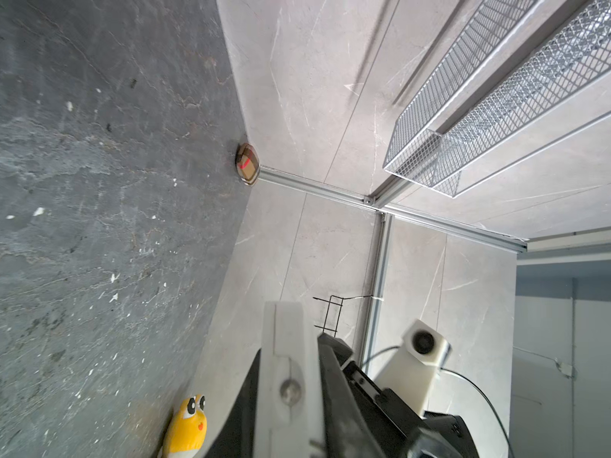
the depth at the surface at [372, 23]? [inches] 13.0 in, roughly.
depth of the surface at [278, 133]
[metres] The surface at [278, 133] sits about 0.637 m away.
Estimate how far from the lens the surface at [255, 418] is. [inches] Maybe 2.5 in.
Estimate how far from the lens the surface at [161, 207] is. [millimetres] Close to 314 mm.
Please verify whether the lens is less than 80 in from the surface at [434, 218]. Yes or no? yes
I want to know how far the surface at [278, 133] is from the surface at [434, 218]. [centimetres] Roughly 60.7 cm in a straight line.
